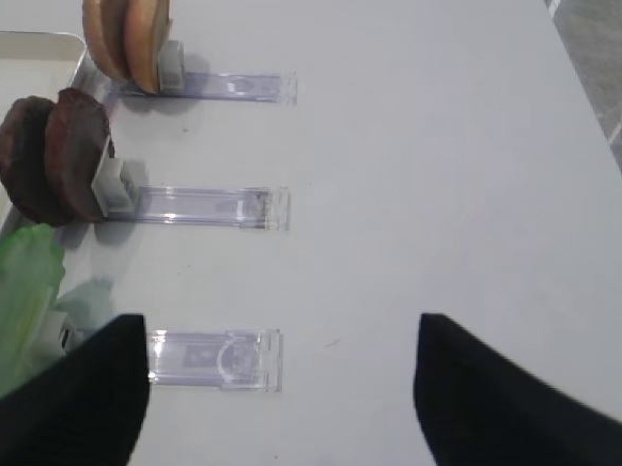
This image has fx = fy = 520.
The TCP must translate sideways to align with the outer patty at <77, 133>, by 13.3 cm to the left.
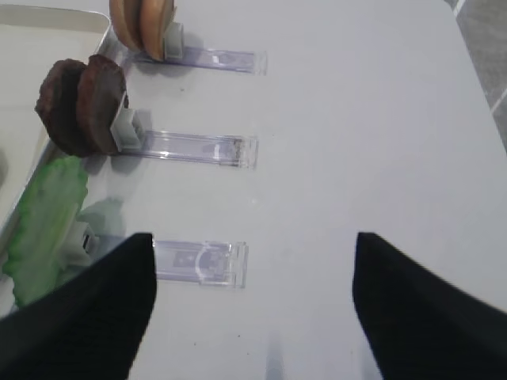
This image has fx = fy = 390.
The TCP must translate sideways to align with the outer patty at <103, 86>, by 13.3 cm to the left.
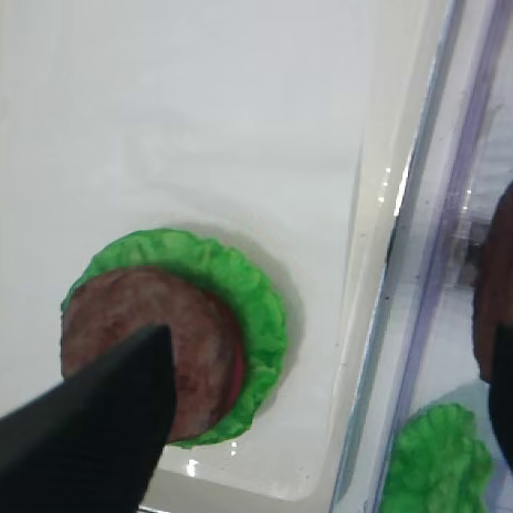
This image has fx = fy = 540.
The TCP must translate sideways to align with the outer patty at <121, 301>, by 10.0 cm to the left.
